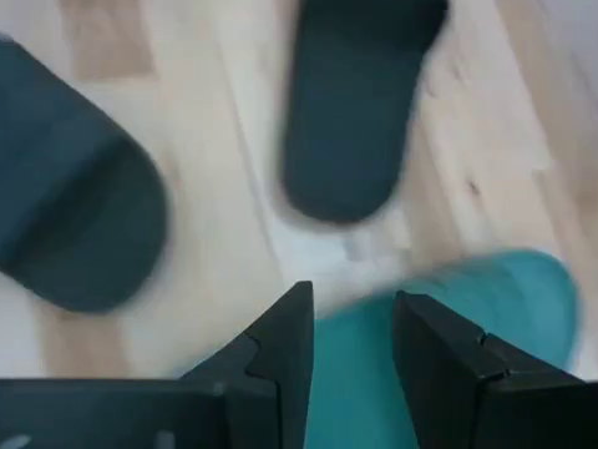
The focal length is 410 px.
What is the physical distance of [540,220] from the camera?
28.2 cm

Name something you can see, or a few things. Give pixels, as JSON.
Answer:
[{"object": "teal slide", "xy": [525, 303]}]

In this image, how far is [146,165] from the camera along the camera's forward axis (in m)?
0.23

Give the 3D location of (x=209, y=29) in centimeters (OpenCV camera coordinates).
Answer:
(-5.9, -13.0, 27.0)

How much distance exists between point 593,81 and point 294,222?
0.891 ft

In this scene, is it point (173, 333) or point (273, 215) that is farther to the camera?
point (273, 215)

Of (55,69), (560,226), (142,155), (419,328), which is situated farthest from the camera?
(560,226)

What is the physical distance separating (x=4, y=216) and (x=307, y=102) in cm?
16.2

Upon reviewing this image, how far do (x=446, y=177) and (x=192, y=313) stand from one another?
0.618 feet

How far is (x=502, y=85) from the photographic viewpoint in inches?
11.74

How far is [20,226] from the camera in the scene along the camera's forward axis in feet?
0.60

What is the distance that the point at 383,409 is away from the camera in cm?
21.3

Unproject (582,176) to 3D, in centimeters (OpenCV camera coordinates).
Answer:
(21.4, -3.6, 29.5)

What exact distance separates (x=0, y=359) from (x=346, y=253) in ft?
0.65

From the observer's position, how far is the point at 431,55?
0.963 feet

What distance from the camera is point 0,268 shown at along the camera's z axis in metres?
0.19

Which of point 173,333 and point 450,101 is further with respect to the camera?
point 450,101

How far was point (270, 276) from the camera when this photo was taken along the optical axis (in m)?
0.25
